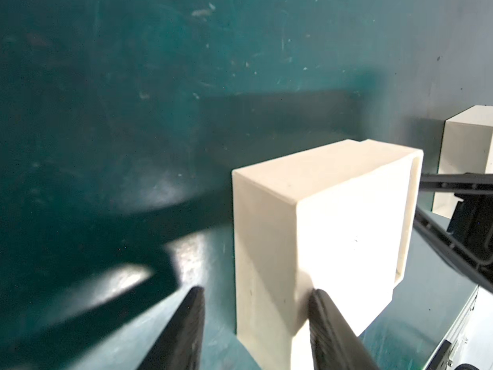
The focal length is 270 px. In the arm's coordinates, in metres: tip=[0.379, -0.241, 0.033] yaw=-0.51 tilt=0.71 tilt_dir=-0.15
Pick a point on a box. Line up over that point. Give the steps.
Box: pixel (323, 204)
Where the gripper would land: (224, 272)
Error right in the image: about 0.019 m
Error up in the image: about 0.036 m
Image right, in the arm's axes = (cos(yaw), sin(yaw)) = (cos(-0.51), sin(-0.51)) = (0.873, -0.488)
Image up, in the arm's axes = (-sin(yaw), cos(yaw)) = (0.488, 0.873)
Move = error right * image right + error up * image up = 0.019 * (0.873, -0.488) + 0.036 * (0.488, 0.873) = (0.034, 0.022) m
Goal = tip + move = (0.379, -0.241) + (0.034, 0.022) = (0.413, -0.219) m
Length of the move = sqrt(0.034^2 + 0.022^2) = 0.040 m
Lined up to begin with (within 0.02 m)? 0.040 >= 0.02, so no
